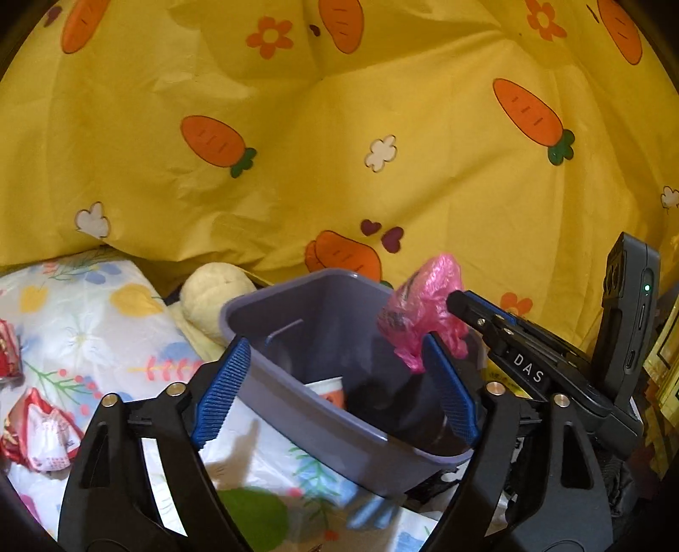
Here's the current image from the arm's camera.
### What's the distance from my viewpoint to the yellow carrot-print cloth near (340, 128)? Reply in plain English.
It's 0.44m away.

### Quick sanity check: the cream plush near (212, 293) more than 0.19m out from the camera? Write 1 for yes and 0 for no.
1

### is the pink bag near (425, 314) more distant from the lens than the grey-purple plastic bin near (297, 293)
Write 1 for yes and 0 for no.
0

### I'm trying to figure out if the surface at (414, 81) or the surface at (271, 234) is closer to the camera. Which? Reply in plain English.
The surface at (414, 81) is nearer.

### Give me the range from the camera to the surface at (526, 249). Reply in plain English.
Somewhere near 0.33m.

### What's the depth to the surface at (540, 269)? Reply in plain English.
The depth is 0.32m.

